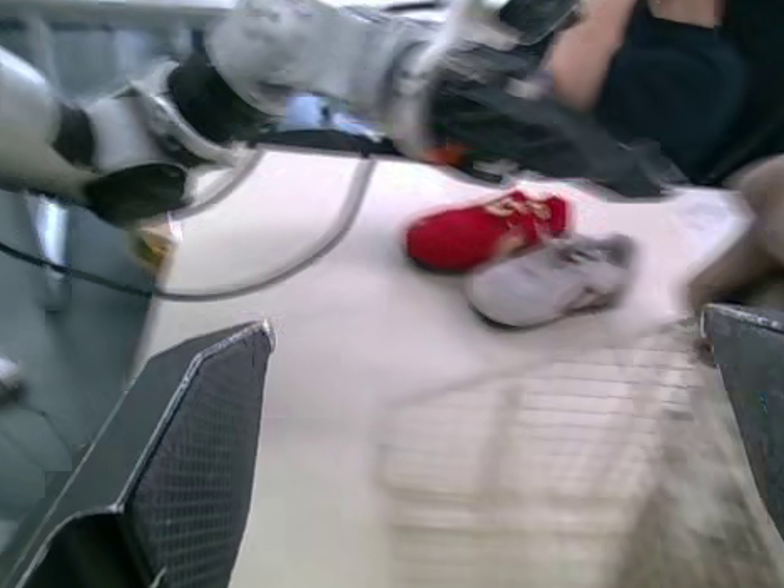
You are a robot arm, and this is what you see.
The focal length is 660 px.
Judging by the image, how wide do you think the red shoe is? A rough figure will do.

2 inches.

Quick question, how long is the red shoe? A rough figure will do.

6 inches.

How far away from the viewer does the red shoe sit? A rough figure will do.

24 inches.

